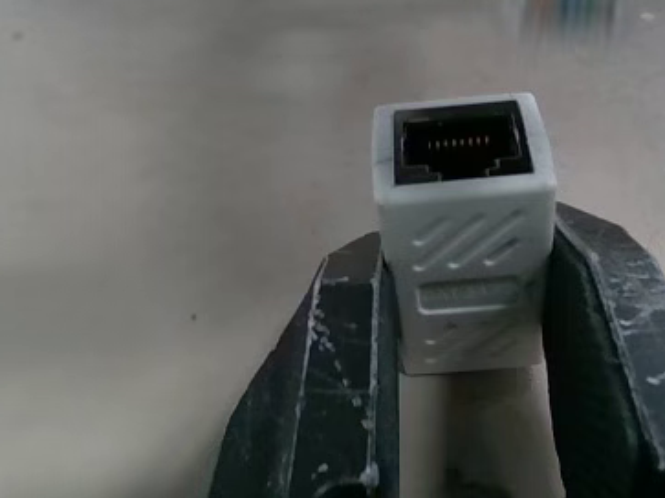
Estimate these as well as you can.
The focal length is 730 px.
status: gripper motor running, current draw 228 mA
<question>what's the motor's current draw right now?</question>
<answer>228 mA</answer>
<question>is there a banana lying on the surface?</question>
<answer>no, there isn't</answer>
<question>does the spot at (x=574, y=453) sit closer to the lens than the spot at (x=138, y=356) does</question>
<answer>Yes</answer>
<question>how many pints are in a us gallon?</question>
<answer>8 pints</answer>
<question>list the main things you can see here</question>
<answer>white ethernet coupler, dark gripper fingers, pale surface, blurry colourful thing at the top</answer>
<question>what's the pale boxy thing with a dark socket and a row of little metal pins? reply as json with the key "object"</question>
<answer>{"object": "ethernet coupler"}</answer>
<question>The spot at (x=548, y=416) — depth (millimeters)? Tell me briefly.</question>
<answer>The spot at (x=548, y=416) sits 92 mm from the camera.</answer>
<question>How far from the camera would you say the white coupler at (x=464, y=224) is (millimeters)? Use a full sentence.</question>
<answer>In camera coordinates, the white coupler at (x=464, y=224) has a depth of 78 mm.</answer>
